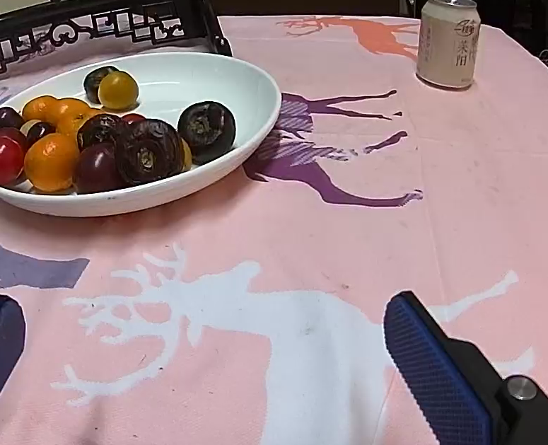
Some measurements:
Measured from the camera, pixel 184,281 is 22.8 cm away.
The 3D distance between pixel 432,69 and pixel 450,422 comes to 40.5 cm.
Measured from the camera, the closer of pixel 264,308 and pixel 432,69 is pixel 264,308.
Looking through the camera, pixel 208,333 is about 20.5 cm away.
